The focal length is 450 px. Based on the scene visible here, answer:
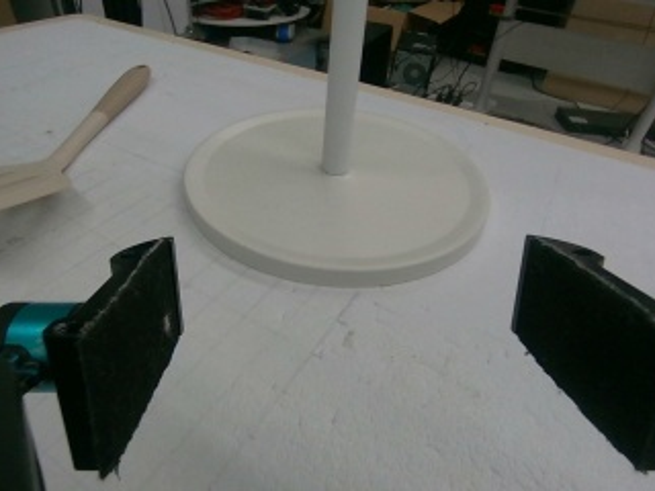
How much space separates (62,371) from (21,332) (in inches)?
0.63

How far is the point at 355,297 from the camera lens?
0.767 ft

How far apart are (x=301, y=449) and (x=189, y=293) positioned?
0.098m

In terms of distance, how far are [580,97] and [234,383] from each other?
2.591 meters

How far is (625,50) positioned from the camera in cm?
160.9

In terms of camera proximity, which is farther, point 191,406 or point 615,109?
point 615,109

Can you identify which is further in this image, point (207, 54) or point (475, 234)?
point (207, 54)

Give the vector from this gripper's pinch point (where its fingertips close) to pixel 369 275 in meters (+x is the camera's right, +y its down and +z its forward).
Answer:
(0.020, 0.009, 0.123)

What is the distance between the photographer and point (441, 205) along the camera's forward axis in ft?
0.936

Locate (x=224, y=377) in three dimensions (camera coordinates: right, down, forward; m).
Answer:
(-0.045, 0.057, 0.190)

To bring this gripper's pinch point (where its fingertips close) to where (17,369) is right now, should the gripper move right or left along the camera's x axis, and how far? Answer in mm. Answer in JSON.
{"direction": "left", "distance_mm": 48}

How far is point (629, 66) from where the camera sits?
5.338 ft

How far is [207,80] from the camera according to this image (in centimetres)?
45.6

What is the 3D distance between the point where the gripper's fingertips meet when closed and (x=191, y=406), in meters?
0.106

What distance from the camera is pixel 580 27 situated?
2005mm

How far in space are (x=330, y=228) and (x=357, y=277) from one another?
38 millimetres

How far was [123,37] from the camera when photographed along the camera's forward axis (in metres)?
0.555

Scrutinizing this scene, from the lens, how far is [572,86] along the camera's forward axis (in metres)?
2.292

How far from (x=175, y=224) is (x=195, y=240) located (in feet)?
0.071

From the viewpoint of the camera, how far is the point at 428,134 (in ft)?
1.189

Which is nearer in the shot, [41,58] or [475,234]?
[475,234]

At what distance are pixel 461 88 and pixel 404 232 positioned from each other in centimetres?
218.1

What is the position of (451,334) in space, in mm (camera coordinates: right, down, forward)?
(60, 43, 220)

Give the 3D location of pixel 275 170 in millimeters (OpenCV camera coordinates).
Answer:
(-36, -51, 303)

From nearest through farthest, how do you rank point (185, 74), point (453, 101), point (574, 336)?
1. point (574, 336)
2. point (185, 74)
3. point (453, 101)

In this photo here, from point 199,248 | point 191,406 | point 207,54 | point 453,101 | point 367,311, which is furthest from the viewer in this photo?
point 453,101

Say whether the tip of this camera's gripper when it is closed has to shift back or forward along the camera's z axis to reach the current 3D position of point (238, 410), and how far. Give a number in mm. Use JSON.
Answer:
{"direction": "forward", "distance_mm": 66}
